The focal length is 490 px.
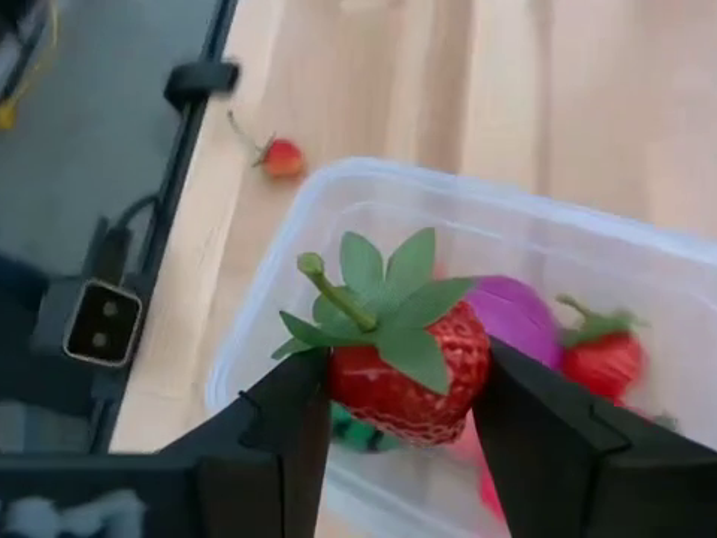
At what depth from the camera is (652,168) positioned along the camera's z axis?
0.241 m

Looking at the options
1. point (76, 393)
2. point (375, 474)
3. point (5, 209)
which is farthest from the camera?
point (5, 209)

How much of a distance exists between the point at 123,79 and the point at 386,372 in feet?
6.116

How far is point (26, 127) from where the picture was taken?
5.540 ft

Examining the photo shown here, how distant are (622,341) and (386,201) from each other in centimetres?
11.1

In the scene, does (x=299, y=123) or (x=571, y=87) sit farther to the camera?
(x=299, y=123)

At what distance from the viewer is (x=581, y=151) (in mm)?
254

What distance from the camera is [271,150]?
0.985 ft

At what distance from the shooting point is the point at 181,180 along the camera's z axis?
0.323 metres

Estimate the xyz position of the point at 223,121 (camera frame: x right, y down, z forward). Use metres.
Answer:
(-0.093, -0.101, 0.331)

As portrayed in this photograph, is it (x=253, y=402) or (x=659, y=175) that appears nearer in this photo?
(x=253, y=402)

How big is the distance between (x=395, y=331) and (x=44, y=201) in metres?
1.772

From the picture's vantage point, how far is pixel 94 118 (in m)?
1.601

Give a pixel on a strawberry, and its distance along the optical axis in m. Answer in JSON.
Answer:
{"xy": [405, 366], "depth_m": 0.087}

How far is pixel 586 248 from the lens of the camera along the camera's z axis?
17.0 centimetres

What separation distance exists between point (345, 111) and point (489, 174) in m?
0.101

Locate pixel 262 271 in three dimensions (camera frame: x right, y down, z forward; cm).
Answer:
(-3.7, 0.1, 18.5)

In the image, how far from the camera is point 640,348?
19.6 cm
